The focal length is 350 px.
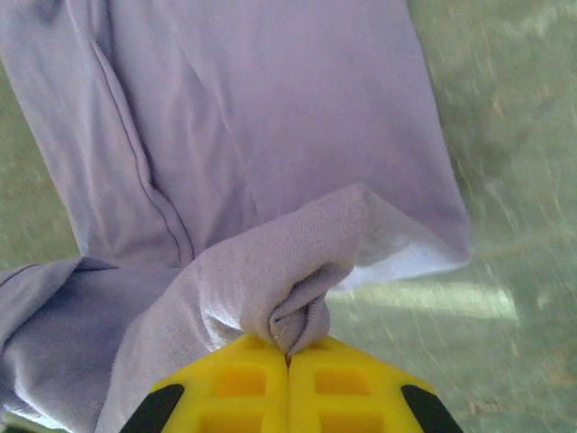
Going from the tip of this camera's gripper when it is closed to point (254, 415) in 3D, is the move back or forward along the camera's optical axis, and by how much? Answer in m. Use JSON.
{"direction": "back", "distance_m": 0.037}

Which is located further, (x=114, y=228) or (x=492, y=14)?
(x=114, y=228)

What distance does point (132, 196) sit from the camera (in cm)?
24.1

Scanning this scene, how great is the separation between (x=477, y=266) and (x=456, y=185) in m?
0.04

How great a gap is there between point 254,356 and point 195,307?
0.136 ft

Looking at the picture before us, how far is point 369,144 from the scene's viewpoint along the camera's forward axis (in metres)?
0.17

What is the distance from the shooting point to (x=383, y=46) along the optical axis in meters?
0.16

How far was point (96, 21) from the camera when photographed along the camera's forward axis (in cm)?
21.2

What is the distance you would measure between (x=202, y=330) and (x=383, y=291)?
0.386 ft

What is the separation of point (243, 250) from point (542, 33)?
144mm

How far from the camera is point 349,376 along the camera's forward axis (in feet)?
0.23

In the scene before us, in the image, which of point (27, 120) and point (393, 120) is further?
point (27, 120)

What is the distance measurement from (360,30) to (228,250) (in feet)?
0.40

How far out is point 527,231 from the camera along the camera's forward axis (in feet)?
0.52

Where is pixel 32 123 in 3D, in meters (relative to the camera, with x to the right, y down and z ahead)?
(-0.199, -0.069, 0.267)

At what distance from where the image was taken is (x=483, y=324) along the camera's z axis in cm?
17.9

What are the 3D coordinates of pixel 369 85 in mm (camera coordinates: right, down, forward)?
(36, -60, 164)

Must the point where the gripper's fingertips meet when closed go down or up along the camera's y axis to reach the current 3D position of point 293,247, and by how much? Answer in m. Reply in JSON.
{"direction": "up", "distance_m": 0.027}

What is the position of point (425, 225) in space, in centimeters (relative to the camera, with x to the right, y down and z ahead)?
(6.4, 0.6, 16.9)

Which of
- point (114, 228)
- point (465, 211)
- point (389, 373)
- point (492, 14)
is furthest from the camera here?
point (114, 228)

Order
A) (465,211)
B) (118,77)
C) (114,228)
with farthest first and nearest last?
(114,228), (118,77), (465,211)

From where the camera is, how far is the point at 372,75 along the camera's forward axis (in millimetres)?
162

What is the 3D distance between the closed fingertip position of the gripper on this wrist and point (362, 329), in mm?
126

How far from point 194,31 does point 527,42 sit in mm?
159

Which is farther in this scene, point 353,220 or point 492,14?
point 492,14

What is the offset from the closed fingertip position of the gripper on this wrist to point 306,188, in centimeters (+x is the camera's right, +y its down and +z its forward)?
(0.8, -4.8, 9.7)

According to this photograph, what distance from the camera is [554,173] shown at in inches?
5.85
